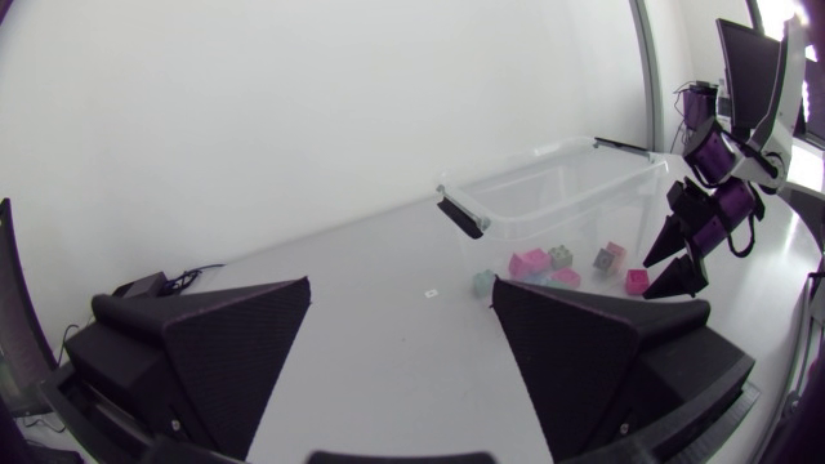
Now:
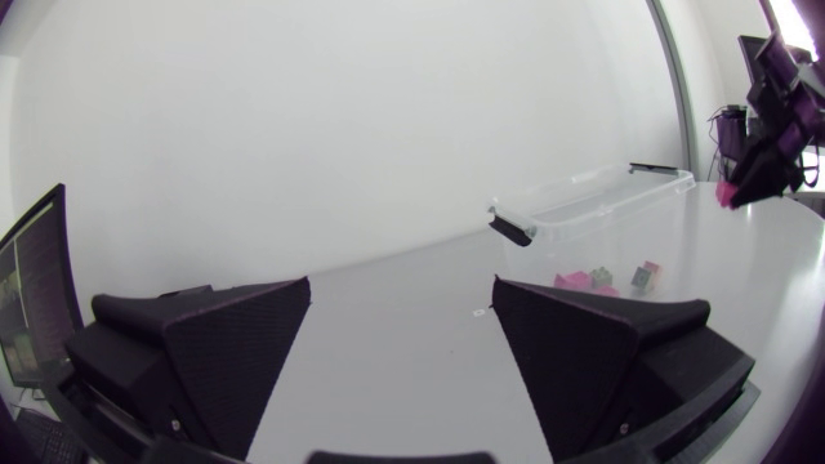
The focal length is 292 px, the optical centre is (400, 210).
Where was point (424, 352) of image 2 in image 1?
[375, 341]
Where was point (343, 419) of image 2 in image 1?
[299, 419]
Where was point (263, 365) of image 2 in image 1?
on the gripper
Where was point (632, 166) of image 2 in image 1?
[597, 141]
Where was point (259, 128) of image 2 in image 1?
[197, 102]
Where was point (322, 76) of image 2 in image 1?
[262, 42]
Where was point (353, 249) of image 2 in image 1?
[300, 223]
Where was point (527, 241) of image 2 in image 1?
[479, 234]
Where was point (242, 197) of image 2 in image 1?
[184, 178]
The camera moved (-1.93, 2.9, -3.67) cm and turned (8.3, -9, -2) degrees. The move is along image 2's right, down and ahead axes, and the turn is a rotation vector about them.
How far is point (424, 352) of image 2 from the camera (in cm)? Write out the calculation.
In image 1: (375, 341)
Lens distortion: too large to triangulate
Estimated depth ~ 37.6 cm
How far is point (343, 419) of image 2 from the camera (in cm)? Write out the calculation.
In image 1: (299, 419)
Lens distortion: too large to triangulate
Estimated depth ~ 27.6 cm
